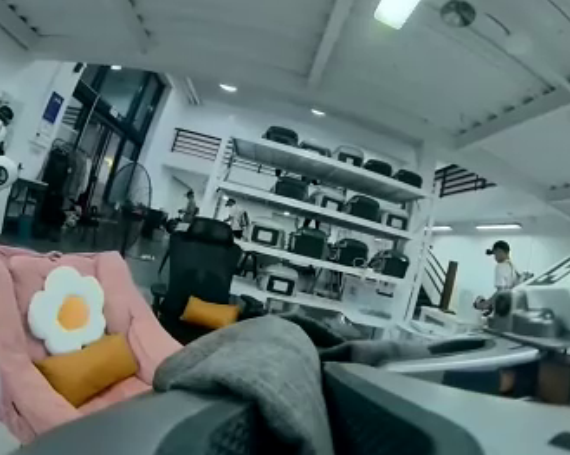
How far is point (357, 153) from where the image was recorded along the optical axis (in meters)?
2.391

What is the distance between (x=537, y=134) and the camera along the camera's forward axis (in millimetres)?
2088

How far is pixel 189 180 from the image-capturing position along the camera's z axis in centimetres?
896.4

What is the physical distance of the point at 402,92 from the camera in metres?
2.465

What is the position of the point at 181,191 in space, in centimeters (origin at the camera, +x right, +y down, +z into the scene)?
(-375.2, -131.5, 918.8)

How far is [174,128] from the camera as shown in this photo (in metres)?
8.165

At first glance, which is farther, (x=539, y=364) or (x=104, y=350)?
(x=104, y=350)

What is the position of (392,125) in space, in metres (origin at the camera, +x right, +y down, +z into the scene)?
(1.217, -1.191, 2.753)

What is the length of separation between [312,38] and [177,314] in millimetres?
2555

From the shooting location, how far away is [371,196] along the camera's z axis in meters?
2.854

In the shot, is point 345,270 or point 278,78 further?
point 278,78

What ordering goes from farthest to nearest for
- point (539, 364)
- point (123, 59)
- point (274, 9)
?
point (123, 59), point (274, 9), point (539, 364)

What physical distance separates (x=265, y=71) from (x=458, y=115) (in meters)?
2.205

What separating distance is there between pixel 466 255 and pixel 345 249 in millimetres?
4944

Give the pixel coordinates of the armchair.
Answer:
(19, 348)

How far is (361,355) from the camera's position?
16.6 cm

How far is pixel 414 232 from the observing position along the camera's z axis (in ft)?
8.092

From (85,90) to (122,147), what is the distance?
2141mm
